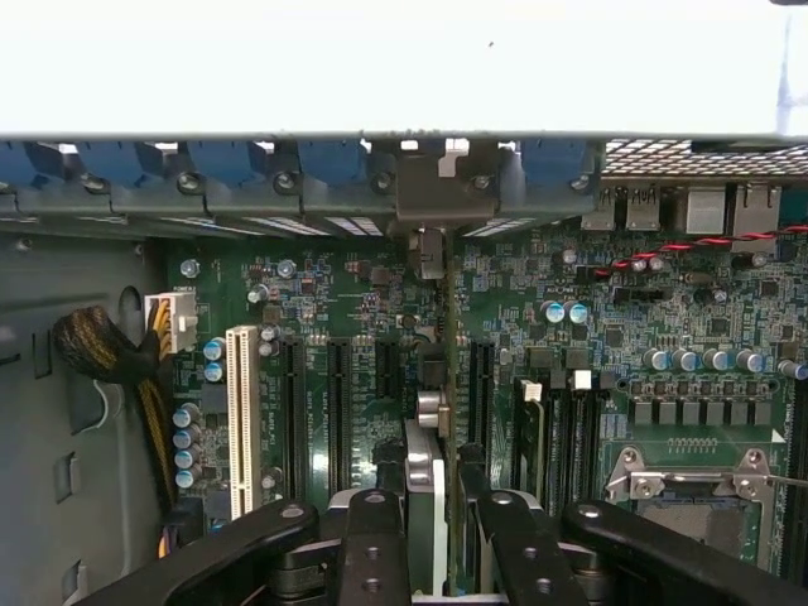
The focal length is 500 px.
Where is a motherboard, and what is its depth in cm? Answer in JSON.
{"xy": [633, 384], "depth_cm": 21.5}
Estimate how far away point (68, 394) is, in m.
0.161
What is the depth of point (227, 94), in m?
0.062
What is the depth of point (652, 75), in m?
0.061
